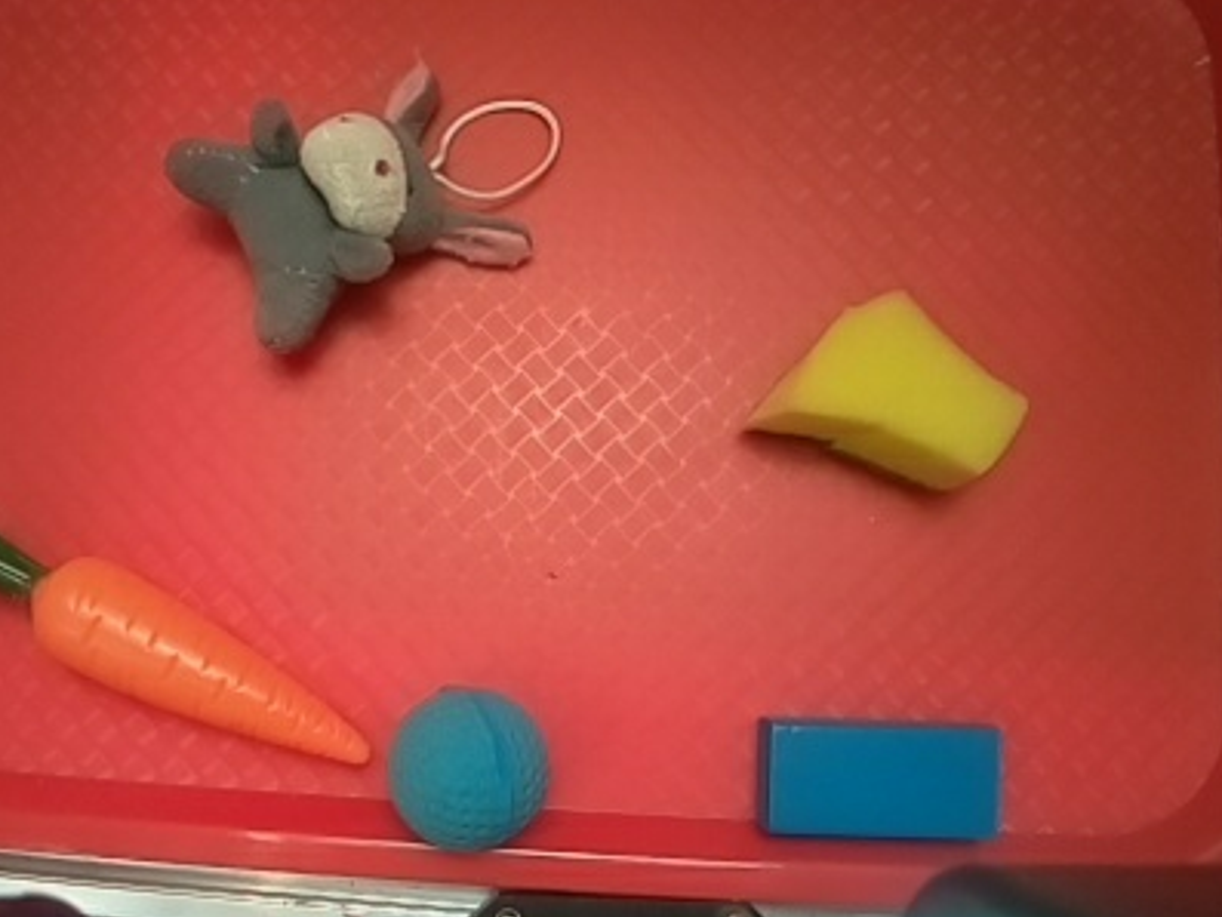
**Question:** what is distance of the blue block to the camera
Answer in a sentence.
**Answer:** From the viewpoint of this photo, the blue block is 26.8 cm away.

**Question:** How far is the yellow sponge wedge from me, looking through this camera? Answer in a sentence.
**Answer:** In this image, the depth of the yellow sponge wedge is roughly 26.3 cm.

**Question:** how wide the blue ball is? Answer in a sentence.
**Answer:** A grasp on the blue ball requires a jaw opening of about 4.0 cm.

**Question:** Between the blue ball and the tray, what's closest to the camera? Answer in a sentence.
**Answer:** Comparing how far the blue ball and the tray are from the camera, the nearer is the blue ball.

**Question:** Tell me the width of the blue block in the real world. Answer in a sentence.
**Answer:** The real width of the blue block is roughly 3.1 cm.

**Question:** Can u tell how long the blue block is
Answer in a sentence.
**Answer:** Judging from the image, the blue block is about 6.5 cm long.

